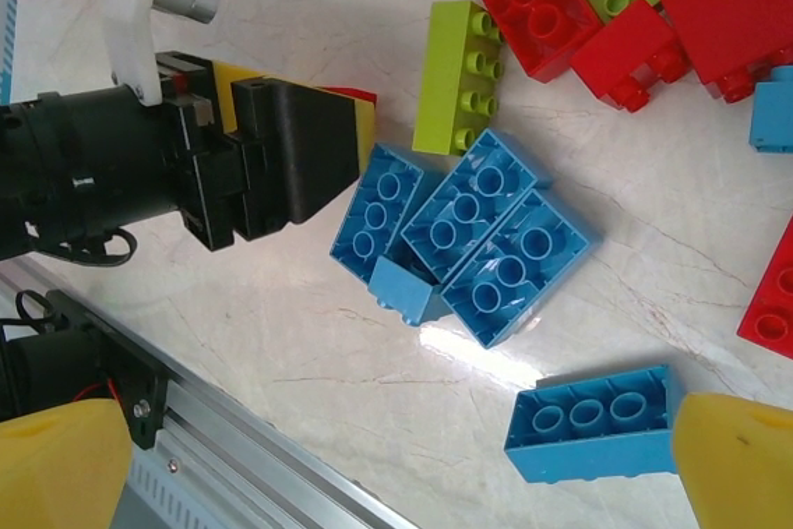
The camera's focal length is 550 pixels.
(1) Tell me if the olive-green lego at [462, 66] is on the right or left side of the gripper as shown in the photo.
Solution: right
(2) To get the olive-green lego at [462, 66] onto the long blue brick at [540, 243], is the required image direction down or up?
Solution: down
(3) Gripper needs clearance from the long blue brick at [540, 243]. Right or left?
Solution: left
